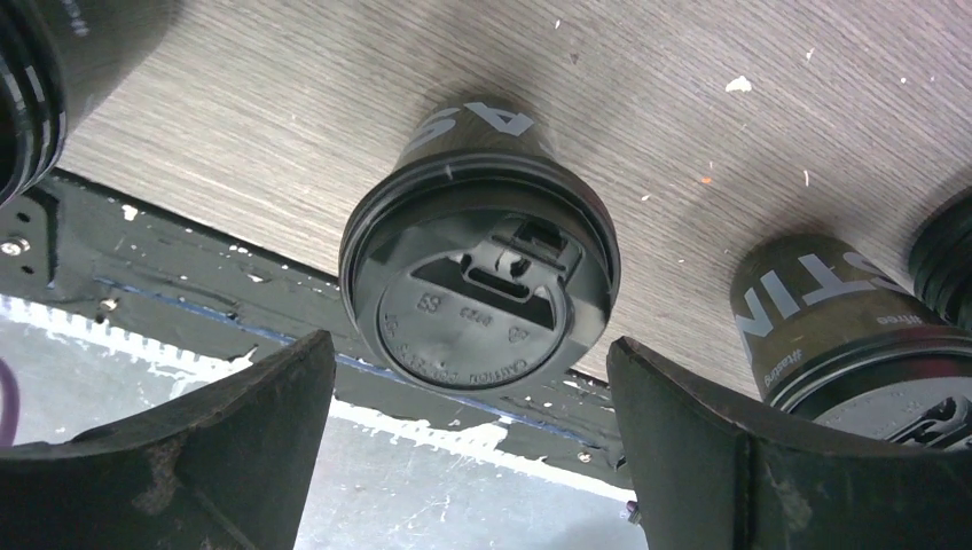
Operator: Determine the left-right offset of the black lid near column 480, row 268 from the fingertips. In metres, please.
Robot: Right: 0.003m.
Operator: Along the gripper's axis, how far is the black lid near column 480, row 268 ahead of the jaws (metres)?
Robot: 0.012m.
